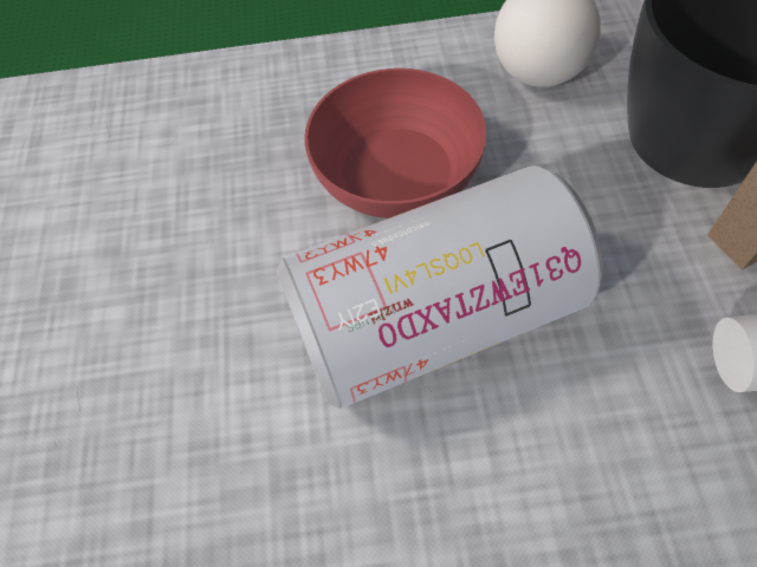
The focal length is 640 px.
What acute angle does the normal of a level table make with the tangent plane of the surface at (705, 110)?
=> about 4 deg
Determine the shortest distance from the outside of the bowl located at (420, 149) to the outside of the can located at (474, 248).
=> about 1cm
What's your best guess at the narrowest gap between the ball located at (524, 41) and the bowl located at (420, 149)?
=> about 4cm
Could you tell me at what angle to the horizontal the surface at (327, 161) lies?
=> about 52 deg
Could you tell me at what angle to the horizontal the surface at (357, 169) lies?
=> about 0 deg
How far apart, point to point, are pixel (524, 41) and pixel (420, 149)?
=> about 8cm
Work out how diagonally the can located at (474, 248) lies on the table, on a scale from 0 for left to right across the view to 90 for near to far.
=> about 22 deg
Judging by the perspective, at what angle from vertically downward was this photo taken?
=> about 30 deg
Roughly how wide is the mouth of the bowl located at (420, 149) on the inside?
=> about 9cm
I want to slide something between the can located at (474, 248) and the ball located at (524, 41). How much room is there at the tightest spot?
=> about 8cm
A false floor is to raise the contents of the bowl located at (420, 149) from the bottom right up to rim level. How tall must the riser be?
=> about 3cm
